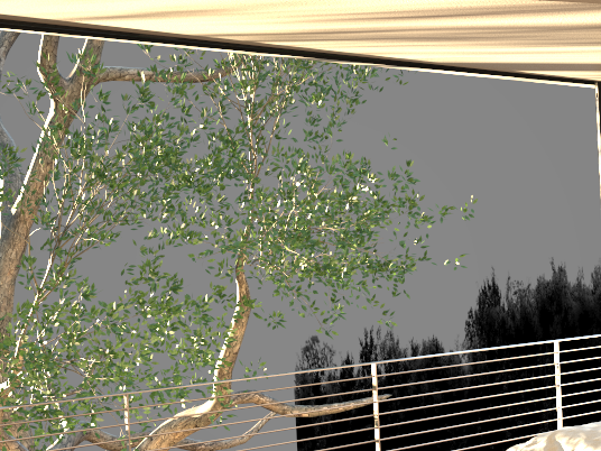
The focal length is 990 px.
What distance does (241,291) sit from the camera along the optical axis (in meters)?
11.1

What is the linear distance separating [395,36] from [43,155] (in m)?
9.90

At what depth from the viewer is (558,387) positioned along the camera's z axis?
7197 millimetres

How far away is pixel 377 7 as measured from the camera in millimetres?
3164

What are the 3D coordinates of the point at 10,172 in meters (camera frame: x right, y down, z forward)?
(-2.49, -0.45, 8.95)

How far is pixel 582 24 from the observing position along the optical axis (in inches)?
129

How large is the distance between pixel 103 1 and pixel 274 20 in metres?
0.62

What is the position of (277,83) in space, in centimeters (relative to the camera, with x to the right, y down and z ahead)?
(-21, -137, 973)

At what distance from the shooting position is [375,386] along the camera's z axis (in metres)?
6.37

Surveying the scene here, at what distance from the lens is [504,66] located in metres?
5.31

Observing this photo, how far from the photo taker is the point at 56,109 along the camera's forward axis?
13.1m

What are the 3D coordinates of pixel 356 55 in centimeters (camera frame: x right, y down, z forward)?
(29, -87, 512)

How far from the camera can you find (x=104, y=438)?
14.9 meters

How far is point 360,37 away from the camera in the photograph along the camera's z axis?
4173 mm

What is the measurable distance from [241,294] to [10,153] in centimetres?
323
